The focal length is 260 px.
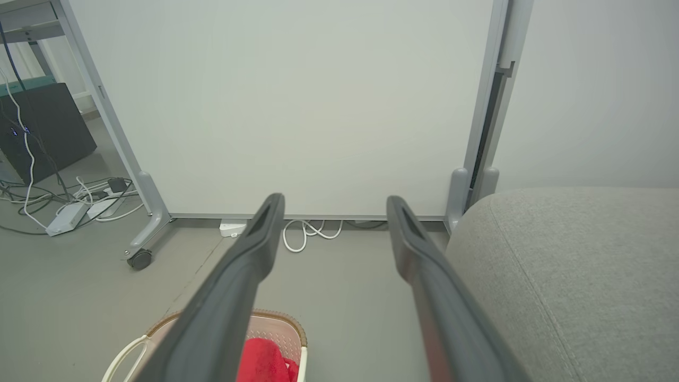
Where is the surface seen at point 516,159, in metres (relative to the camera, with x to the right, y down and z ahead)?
(0.459, -0.078, 0.651)

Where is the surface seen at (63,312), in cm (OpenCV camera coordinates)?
(-73.1, 32.6, 64.5)

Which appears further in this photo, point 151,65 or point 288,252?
point 288,252

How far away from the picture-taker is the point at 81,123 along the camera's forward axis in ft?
5.358

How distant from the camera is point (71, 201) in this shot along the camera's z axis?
3.576ft

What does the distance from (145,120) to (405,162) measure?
720mm

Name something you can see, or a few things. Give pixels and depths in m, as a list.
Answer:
- seat (572, 265): 0.259 m
- basket (289, 321): 0.440 m

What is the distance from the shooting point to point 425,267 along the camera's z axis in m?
0.073

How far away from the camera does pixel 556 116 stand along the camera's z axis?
0.581m

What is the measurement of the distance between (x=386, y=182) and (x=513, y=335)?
1.655 ft

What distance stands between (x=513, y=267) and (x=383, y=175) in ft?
1.466

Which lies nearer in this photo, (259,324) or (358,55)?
(259,324)

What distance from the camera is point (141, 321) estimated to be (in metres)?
0.615

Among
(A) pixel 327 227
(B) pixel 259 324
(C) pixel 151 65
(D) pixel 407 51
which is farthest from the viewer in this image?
(A) pixel 327 227

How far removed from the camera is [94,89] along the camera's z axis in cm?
65.6

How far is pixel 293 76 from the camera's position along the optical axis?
599 millimetres

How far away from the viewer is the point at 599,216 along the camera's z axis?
1.012 feet

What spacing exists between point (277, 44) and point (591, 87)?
2.288ft
